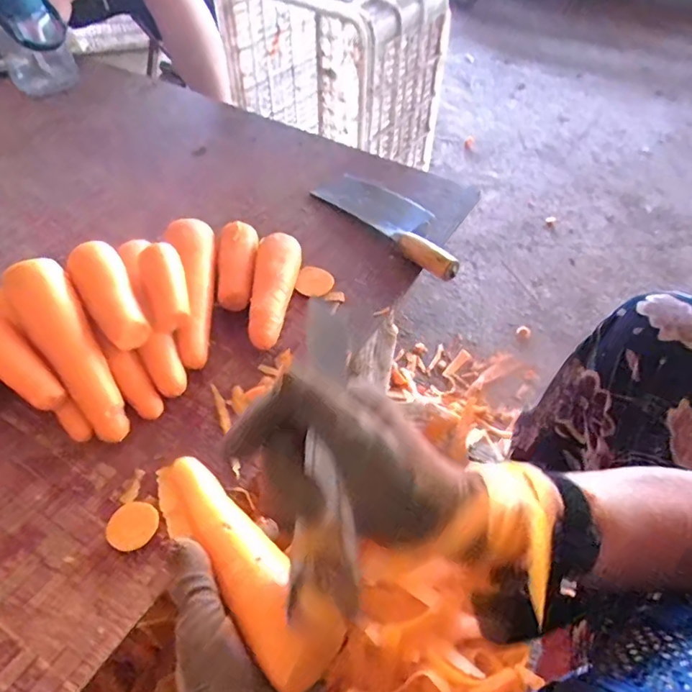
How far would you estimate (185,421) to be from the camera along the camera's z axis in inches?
20.33

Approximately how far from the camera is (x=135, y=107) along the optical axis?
904 mm

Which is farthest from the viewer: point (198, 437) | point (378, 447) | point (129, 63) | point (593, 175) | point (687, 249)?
point (129, 63)

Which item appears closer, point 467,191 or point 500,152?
point 467,191

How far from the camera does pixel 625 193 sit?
1315 mm

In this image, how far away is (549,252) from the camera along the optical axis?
1182 mm

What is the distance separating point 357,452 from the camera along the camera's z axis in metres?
0.260

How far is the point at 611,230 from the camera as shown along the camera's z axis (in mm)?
1241

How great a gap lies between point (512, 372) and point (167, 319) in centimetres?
70.3

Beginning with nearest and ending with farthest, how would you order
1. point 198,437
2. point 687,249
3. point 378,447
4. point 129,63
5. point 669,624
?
1. point 378,447
2. point 669,624
3. point 198,437
4. point 687,249
5. point 129,63

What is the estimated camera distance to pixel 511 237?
123.4 centimetres

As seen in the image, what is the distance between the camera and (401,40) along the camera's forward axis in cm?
89.4

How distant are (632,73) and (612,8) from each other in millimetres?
525

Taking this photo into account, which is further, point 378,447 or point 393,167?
point 393,167

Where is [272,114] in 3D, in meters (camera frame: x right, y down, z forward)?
(-0.168, -0.533, 1.167)

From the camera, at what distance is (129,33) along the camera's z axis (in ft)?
5.707

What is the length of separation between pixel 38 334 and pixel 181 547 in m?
0.287

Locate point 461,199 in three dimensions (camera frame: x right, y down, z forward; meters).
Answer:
(0.171, -0.217, 0.752)

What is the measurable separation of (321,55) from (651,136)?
912 millimetres

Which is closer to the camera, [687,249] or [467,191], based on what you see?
[467,191]

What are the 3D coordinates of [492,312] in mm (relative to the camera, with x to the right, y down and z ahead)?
(316, -72, 1094)

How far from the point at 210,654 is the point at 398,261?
1.631ft

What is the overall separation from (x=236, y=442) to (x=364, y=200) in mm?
533
